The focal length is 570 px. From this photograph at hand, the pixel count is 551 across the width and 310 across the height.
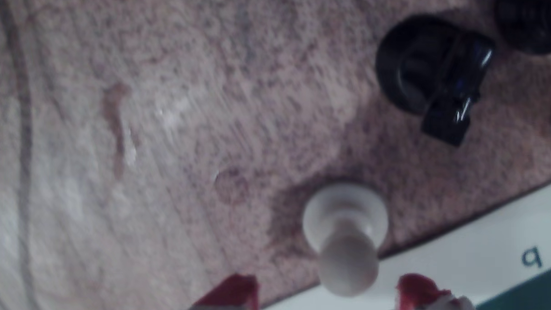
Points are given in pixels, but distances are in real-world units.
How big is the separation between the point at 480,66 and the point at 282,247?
0.067m

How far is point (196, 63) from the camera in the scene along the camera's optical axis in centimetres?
12.1

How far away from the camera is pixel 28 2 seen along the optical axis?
12.1cm

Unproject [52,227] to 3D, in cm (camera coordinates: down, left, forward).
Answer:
(1.8, 6.0, 13.6)

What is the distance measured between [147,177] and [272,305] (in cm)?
4.3

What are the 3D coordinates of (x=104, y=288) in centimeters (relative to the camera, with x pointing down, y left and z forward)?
(3.5, 4.6, 13.9)

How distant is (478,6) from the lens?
11.2cm

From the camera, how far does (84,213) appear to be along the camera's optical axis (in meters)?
0.133

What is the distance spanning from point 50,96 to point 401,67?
83 millimetres

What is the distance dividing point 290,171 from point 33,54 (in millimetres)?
71

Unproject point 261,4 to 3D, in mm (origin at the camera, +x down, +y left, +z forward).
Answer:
(-32, 4, 117)

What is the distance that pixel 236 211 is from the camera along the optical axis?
0.423 feet

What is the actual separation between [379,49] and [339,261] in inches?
1.74

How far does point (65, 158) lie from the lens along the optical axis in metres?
0.130

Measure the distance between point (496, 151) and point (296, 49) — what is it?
0.165 ft

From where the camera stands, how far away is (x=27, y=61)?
12.5cm

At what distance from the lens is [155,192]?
0.426ft

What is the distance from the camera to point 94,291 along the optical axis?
139 mm
